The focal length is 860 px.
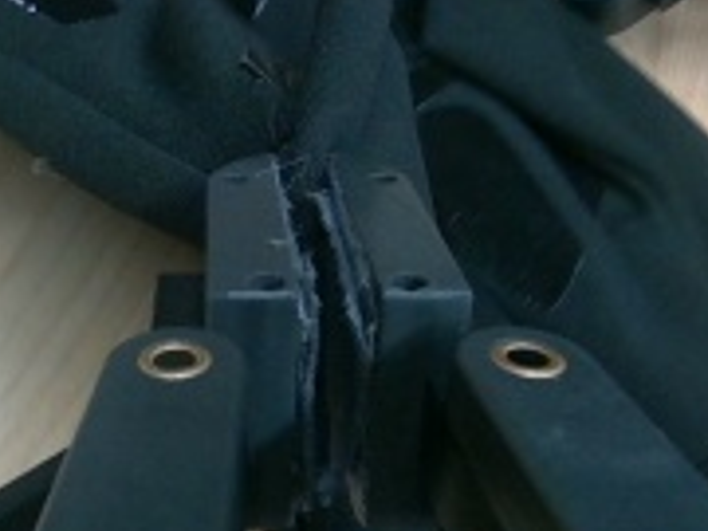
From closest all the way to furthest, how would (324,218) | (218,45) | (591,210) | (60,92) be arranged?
1. (324,218)
2. (60,92)
3. (218,45)
4. (591,210)

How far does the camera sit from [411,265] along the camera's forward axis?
9.0 cm

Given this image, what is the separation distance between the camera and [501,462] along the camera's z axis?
0.070 metres

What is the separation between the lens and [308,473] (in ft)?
0.293

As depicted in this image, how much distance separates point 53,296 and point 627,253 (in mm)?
123

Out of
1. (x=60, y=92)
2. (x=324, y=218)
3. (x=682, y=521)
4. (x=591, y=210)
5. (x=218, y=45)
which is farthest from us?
(x=591, y=210)

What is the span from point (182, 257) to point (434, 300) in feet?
0.283

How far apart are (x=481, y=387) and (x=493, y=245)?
0.111 meters

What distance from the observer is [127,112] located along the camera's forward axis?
13.2cm

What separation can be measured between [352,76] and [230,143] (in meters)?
0.023

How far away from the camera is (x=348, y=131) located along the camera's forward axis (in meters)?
0.134

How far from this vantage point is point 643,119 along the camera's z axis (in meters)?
0.213

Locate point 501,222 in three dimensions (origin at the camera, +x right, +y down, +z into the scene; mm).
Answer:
(30, -9, 185)

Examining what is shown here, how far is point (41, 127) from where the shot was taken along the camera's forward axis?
0.126 metres

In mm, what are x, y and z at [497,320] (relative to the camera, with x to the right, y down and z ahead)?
(28, 11, 177)

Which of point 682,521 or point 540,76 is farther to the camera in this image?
point 540,76

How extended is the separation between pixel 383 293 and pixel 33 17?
0.274 feet

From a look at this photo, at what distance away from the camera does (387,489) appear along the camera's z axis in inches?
3.54

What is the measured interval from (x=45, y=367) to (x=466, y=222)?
9.1cm

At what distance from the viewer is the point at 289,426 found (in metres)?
0.086

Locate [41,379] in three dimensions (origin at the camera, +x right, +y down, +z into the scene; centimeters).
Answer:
(-5.3, 1.9, 14.0)

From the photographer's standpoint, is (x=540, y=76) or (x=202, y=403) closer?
(x=202, y=403)

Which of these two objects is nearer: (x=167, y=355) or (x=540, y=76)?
(x=167, y=355)
